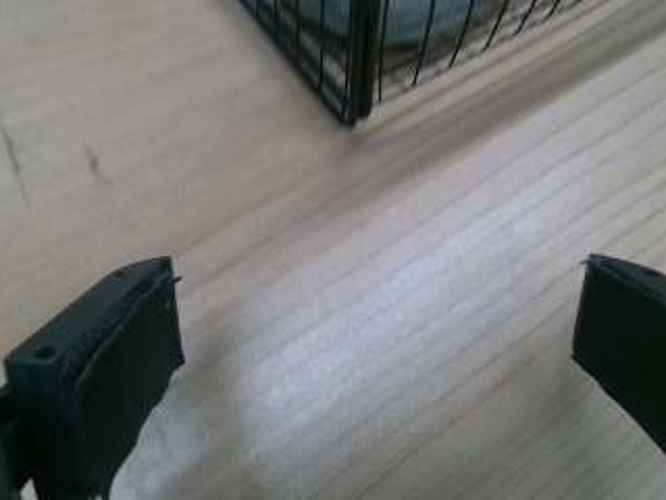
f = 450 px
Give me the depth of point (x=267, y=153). about 13.8 cm
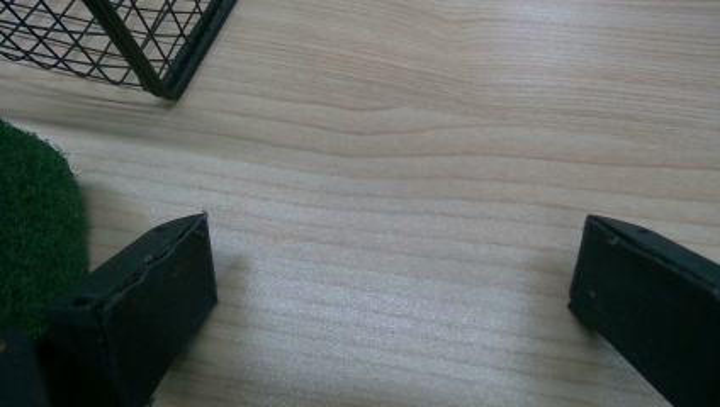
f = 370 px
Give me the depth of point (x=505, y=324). about 9.2 cm
